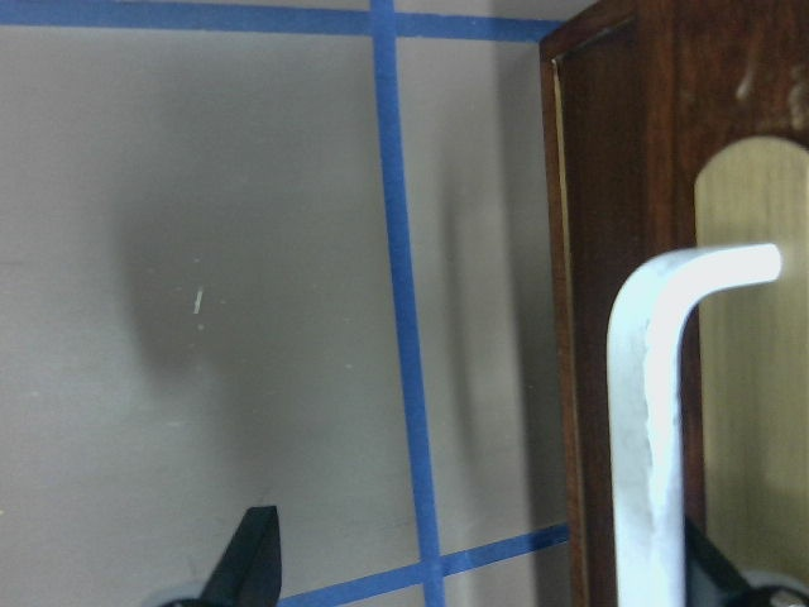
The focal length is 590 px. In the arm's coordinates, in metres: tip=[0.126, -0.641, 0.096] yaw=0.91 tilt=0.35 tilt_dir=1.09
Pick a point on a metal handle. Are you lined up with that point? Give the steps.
Metal handle: at (645, 417)
Where the gripper would land: (360, 428)
Gap right in the picture ≈ 0.028 m
Gap up in the picture ≈ 0.033 m
Picture right, in the arm's axes = (cos(yaw), sin(yaw)) = (cos(0.91), sin(0.91)) = (0.614, 0.790)
Picture up, in the arm's axes = (-sin(yaw), cos(yaw)) = (-0.790, 0.614)
Move = gap right × picture right + gap up × picture up = 0.028 × (0.614, 0.790) + 0.033 × (-0.790, 0.614) = (-0.009, 0.042) m
Goal = tip + move = (0.126, -0.641) + (-0.009, 0.042) = (0.117, -0.599) m
Length of the move = √((-0.009)² + 0.042²) = 0.043 m
Lined up (within 0.02 m)? 0.043 ≥ 0.02, so no
